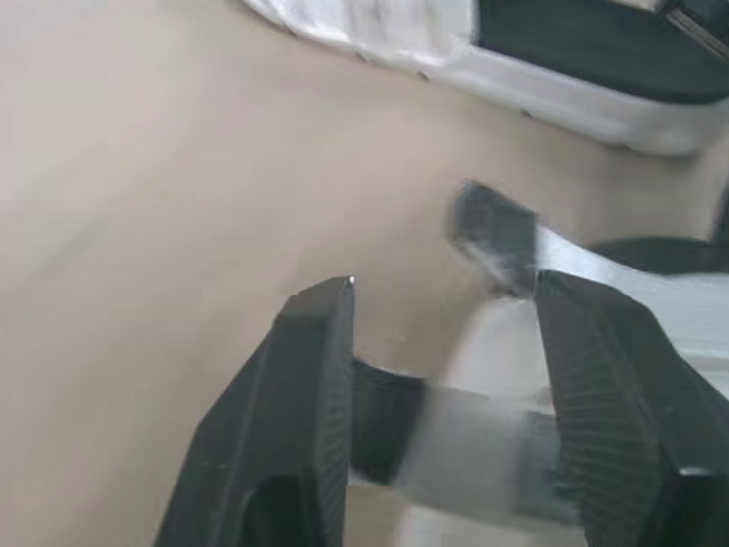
From the camera's point of view, is the white strap near (461, 443) more than 2 in away?
[A] No
[B] Yes
B
From where this photo was taken, how far away is pixel (342, 415)?
[A] 2.9 in
[B] 6.2 in
[C] 13.2 in
[D] 28.3 in
A
ok so pixel (638, 365) and pixel (500, 133), which one is further away from the camera in this shot
[A] pixel (638, 365)
[B] pixel (500, 133)
B
Quick check: how far is pixel (500, 133) from the white strap near (461, 443)?
[A] 24.4 in
[B] 16.4 in
[C] 11.1 in
[D] 7.5 in
D
What is the distance between the camera and pixel (456, 468)?
[A] 7.4 in
[B] 3.6 in
B
Identify whichever of pixel (398, 73) and pixel (685, 389) lies farther from the camera.
[A] pixel (398, 73)
[B] pixel (685, 389)
A
Let me check the distance from pixel (638, 365) to pixel (456, 468).
[A] 2.7 in
[B] 0.7 in
[C] 1.4 in
C
